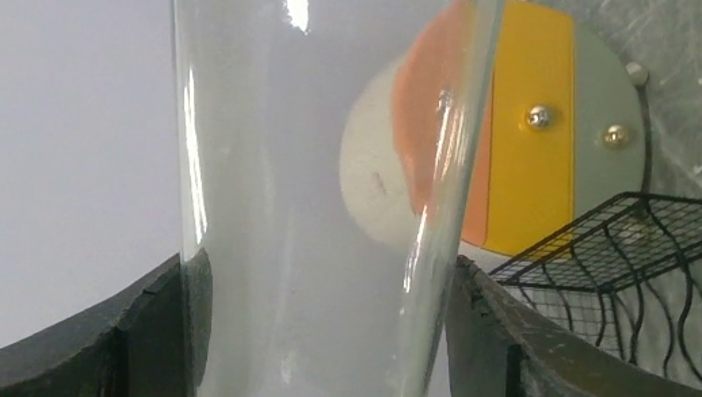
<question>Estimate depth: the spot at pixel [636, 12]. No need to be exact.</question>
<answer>59 cm</answer>
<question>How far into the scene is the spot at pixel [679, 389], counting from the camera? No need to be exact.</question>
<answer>7 cm</answer>
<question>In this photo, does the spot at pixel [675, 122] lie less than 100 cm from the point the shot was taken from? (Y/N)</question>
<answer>Y</answer>
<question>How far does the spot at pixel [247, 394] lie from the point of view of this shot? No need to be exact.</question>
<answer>12 cm</answer>
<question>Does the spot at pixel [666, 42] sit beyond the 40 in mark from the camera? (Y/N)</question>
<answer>N</answer>
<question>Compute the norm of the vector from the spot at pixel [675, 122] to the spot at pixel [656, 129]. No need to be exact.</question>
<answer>2 cm</answer>
